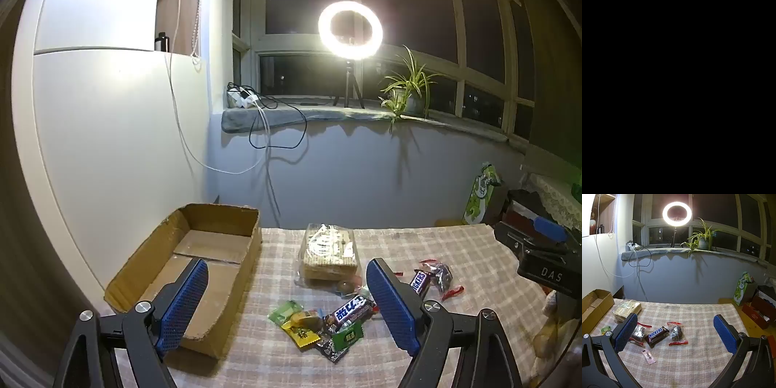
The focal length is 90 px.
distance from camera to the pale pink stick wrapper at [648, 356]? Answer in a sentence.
That's 19.7 centimeters.
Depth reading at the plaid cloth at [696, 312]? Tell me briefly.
Somewhere near 36.4 centimeters.
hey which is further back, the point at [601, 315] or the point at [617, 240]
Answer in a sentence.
That's the point at [617, 240].
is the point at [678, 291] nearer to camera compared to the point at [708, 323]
No
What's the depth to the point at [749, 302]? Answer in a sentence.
That's 67.4 centimeters.
